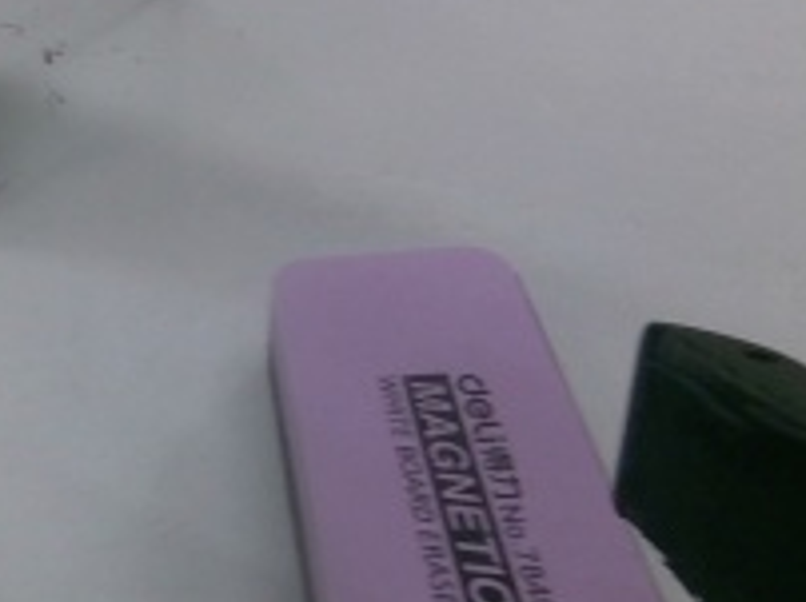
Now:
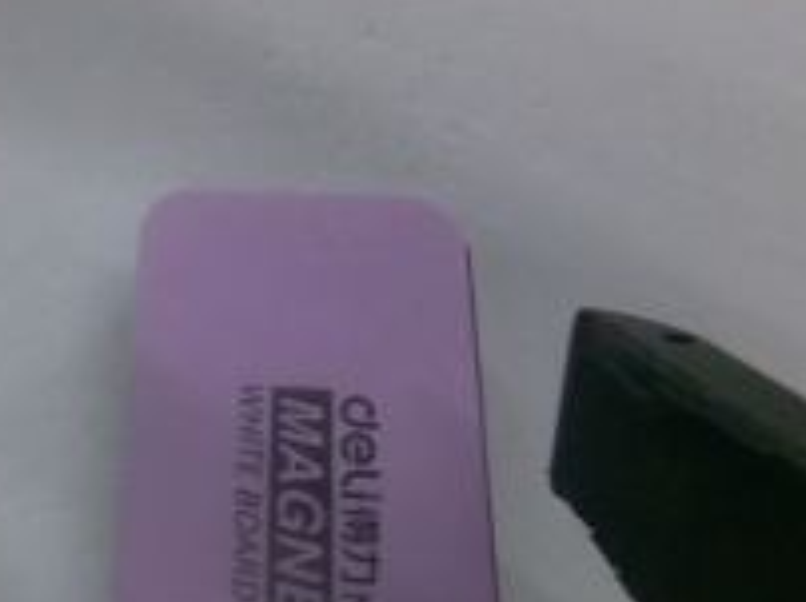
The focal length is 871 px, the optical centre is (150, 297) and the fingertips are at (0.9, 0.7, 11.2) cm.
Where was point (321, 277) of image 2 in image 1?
[416, 301]
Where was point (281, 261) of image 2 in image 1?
[383, 295]
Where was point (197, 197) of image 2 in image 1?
[309, 262]
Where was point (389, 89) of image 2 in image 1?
[413, 207]
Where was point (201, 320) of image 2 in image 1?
[335, 340]
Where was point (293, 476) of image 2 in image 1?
[436, 432]
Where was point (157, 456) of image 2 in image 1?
[327, 434]
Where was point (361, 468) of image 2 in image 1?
[485, 421]
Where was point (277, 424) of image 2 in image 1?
[413, 400]
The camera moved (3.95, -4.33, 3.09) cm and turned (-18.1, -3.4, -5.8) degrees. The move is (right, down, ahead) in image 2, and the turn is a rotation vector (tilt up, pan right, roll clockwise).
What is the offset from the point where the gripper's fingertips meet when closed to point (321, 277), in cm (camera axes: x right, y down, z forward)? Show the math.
In image 1: (416, 301)
Lens distortion: small
With the camera's turn undone = (416, 301) rotated by (18.1, 3.4, 5.8) degrees = (500, 47)
Shift in y = 47 − 277 = -230 px
Pixels from centre = 47 − 297 = -250 px
Depth = (focal length × move down − pixels from centre × move ahead) / shift = (871 × (-4.33) − (-250) × 3.09) / (-230) = (-3771.43 − (-772.5)) / (-230) = -2998.93 / (-230) = 13.0 cm
Right of the camera = (x − centre x) × depth / focal length = (321 − 150) × 13.0 / 871 = 2.6 cm
Down from the camera = (y − centre y) × depth / focal length = (277 − 297) × 13.0 / 871 = -0.3 cm
From the fingertips = (right, down, depth) − fingertips = (2.6, -0.3, 13.0) − (0.9, 0.7, 11.2) = (1.7, -1.0, 1.8) cm
Between the fingers? no
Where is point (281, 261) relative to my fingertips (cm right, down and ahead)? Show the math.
In image 1: (383, 295)
Lens distortion: small
With the camera's turn undone = (383, 295) rotated by (18.1, 3.4, 5.8) degrees = (466, 37)
Shift in y = 37 − 261 = -224 px
Pixels from centre = 37 − 297 = -260 px
Depth = (focal length × move down − pixels from centre × move ahead) / shift = (871 × (-4.33) − (-260) × 3.09) / (-224) = (-3771.43 − (-803.4)) / (-224) = -2968.03 / (-224) = 13.3 cm
Right of the camera = (x − centre x) × depth / focal length = (281 − 150) × 13.3 / 871 = 2.0 cm
Down from the camera = (y − centre y) × depth / focal length = (261 − 297) × 13.3 / 871 = -0.5 cm
From the fingertips = (right, down, depth) − fingertips = (2.0, -0.5, 13.3) − (0.9, 0.7, 11.2) = (1.1, -1.2, 2.1) cm
Between the fingers? no
